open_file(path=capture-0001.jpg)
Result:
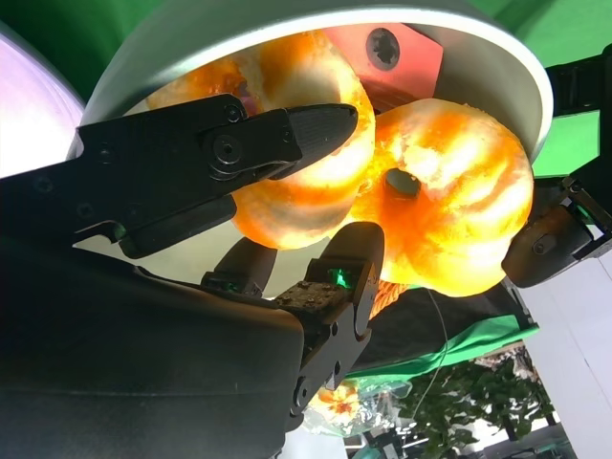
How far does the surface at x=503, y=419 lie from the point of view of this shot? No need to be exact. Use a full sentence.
Seen from the camera, the surface at x=503, y=419 lies at a depth of 3.9 metres.

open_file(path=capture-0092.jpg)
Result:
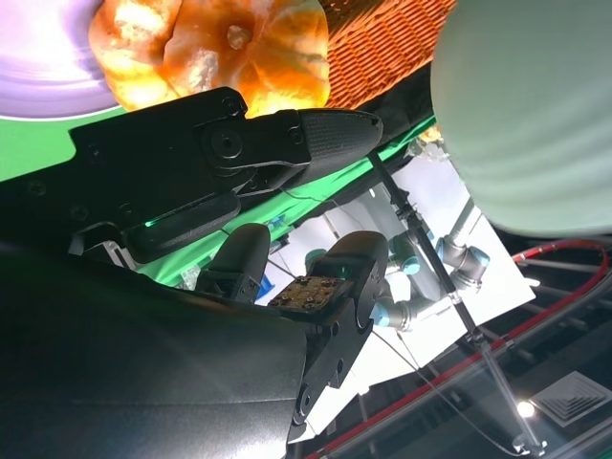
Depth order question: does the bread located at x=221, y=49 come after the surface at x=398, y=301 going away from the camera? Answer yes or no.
no

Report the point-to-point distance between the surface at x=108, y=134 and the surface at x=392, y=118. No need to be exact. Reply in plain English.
Straight-line distance, the surface at x=108, y=134 to the surface at x=392, y=118: 1.0 metres.

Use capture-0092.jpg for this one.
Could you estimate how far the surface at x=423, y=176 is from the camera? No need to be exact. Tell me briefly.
The surface at x=423, y=176 sits 2.0 metres from the camera.

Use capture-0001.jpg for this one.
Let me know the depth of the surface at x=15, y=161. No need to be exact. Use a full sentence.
The surface at x=15, y=161 lies at roughly 0.2 metres from the camera.

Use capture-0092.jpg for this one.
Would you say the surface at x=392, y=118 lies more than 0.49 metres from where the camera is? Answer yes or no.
yes

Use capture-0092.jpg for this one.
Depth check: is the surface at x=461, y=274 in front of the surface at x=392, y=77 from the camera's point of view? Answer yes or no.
no

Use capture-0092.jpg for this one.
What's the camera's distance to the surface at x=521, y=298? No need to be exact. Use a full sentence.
The image puts the surface at x=521, y=298 at a depth of 2.0 metres.

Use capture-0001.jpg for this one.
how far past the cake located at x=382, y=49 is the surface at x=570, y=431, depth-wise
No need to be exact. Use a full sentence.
The depth of the surface at x=570, y=431 exceeds that of the cake located at x=382, y=49 by 1.9 metres.

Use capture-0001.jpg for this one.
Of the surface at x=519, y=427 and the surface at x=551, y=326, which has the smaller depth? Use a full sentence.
Between the surface at x=519, y=427 and the surface at x=551, y=326, the one closer to the camera is the surface at x=551, y=326.

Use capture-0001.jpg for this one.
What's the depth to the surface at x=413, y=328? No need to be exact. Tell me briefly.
The depth at the surface at x=413, y=328 is 1.0 metres.

